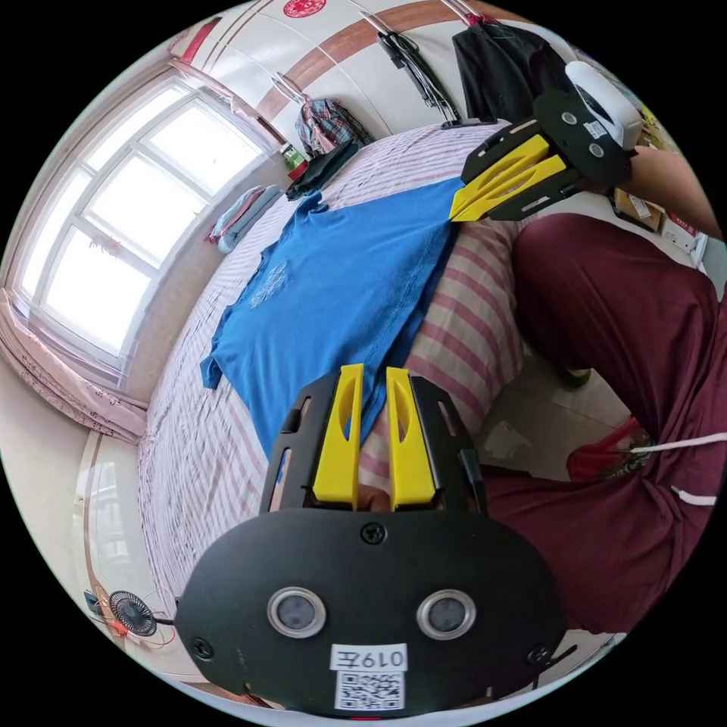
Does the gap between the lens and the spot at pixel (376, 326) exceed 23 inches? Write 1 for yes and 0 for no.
0
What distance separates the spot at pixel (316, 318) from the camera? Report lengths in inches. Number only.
16
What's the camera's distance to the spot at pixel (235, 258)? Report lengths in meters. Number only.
1.39
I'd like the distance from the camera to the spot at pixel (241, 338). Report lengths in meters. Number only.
0.59
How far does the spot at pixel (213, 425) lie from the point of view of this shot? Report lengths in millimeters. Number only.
552
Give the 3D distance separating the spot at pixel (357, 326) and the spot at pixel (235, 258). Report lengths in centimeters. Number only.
171
